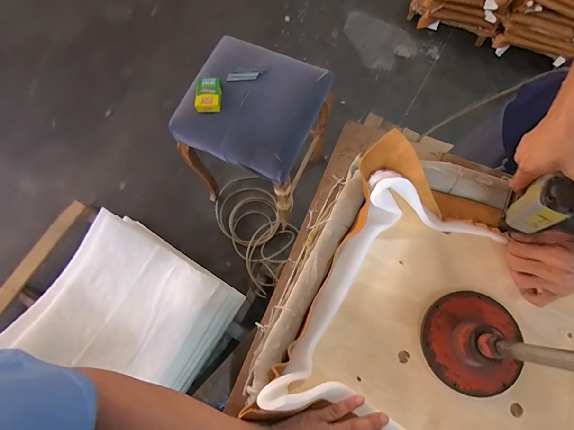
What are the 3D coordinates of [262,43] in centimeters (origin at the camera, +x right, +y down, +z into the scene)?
(-14.6, -103.6, 192.4)

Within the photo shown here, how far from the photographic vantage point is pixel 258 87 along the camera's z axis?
1061mm

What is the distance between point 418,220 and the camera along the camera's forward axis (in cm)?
53.4

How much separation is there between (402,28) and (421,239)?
6.191ft

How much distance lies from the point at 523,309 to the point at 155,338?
1109 millimetres

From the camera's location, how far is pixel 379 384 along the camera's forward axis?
480mm

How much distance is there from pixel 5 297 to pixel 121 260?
859 mm

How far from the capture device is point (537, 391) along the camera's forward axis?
465mm

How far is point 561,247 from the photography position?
0.45 m

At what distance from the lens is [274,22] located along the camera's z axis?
6.376 feet

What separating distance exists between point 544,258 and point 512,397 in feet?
0.68

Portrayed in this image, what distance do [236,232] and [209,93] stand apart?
0.88m

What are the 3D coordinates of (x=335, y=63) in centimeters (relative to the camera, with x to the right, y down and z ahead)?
(28.6, -89.1, 187.1)

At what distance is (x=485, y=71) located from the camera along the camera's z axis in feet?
6.05

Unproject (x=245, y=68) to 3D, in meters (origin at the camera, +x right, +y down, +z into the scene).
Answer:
(-0.139, -0.493, 1.073)

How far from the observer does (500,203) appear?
1.758ft

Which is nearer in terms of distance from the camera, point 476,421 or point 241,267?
point 476,421

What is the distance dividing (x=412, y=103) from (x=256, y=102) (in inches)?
44.58

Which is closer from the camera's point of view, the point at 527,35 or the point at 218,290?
the point at 218,290

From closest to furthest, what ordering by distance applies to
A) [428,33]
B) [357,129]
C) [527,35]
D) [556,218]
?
1. [556,218]
2. [357,129]
3. [527,35]
4. [428,33]

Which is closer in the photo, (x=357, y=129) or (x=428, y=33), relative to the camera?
(x=357, y=129)

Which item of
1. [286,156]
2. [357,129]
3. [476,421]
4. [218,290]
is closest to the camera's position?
[476,421]

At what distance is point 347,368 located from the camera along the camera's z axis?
489 millimetres
